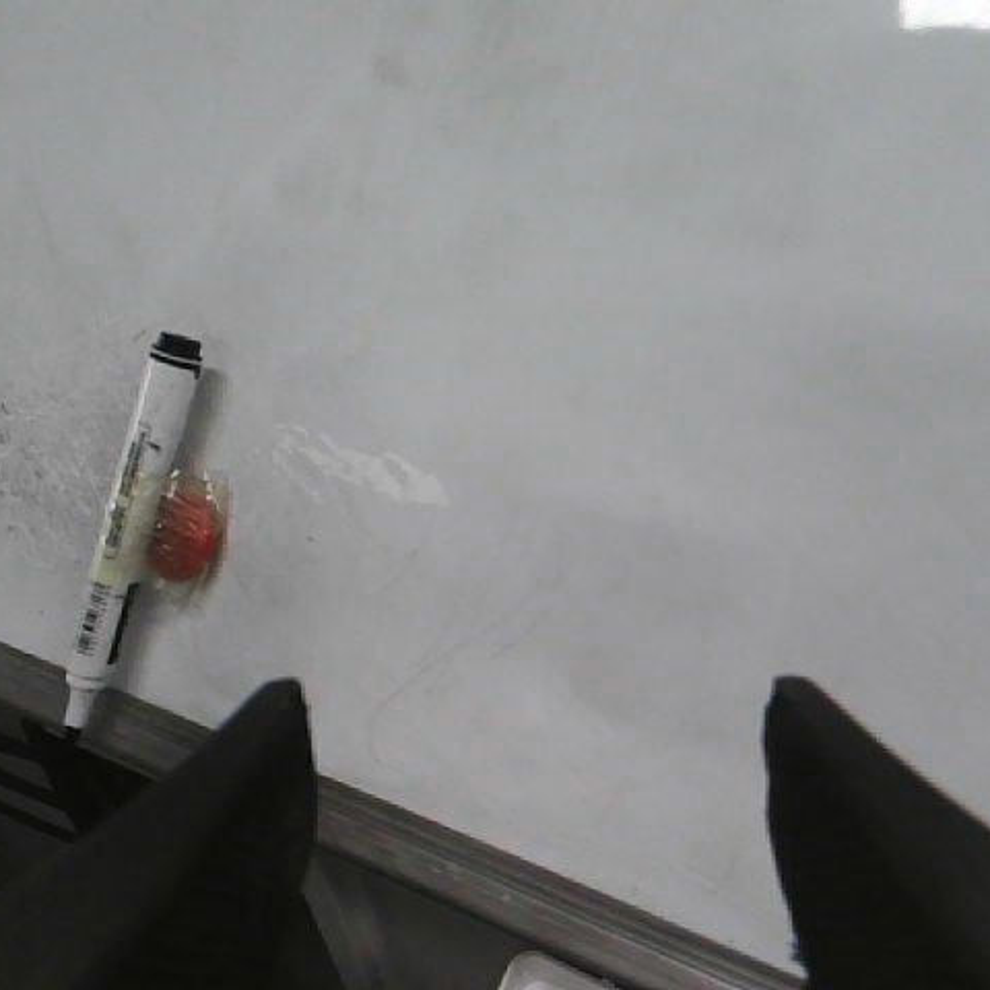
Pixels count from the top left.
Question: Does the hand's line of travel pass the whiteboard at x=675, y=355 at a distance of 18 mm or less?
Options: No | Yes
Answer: No

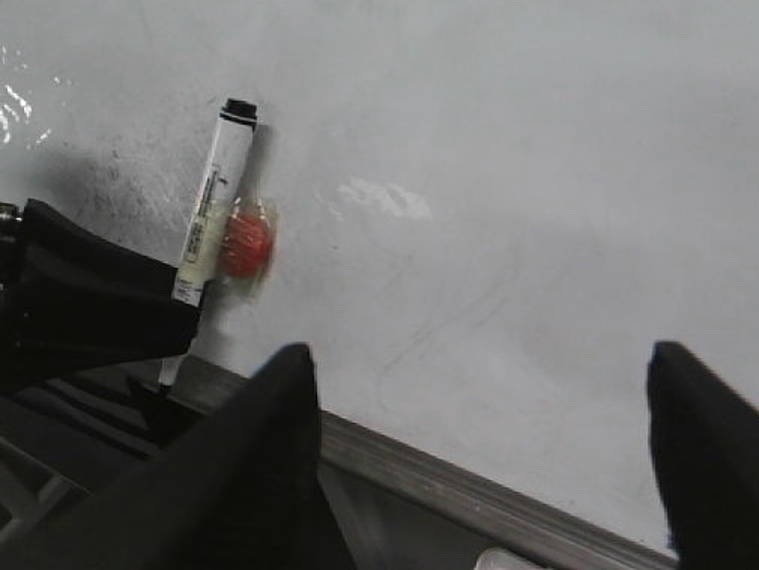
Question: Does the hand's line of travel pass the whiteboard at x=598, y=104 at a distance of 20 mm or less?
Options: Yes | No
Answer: No

